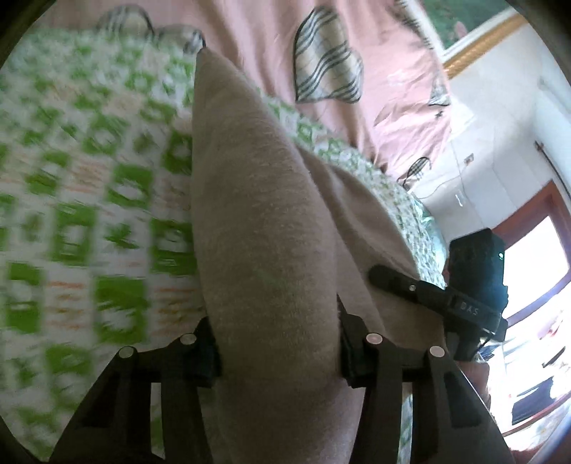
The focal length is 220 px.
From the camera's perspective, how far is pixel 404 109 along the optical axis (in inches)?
18.63

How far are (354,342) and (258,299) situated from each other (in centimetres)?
4.3

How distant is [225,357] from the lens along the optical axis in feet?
0.256

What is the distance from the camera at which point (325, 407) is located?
0.224 ft

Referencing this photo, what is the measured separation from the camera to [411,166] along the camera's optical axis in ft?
2.181

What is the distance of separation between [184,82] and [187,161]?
0.142 metres

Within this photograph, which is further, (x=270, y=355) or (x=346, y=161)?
(x=346, y=161)

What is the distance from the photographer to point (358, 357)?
0.239 ft

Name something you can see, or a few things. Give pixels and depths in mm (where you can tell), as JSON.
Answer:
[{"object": "pink heart-print bedding", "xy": [257, 46]}, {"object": "green-and-white checked bedspread", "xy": [90, 214]}, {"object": "beige garment", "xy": [257, 227], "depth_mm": 91}, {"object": "white wall", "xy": [499, 117]}]

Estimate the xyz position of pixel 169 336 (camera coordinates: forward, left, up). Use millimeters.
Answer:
(124, 75, -64)

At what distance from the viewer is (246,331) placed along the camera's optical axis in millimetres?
77

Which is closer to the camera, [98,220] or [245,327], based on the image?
[245,327]

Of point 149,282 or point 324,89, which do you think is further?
point 324,89

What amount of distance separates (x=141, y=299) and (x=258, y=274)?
0.095 meters

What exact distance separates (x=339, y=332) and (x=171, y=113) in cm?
25.7

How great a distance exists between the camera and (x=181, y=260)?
0.500 ft

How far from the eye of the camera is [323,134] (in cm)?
42.6

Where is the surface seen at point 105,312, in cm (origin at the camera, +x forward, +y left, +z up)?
(10.0, 11.0, -4.5)
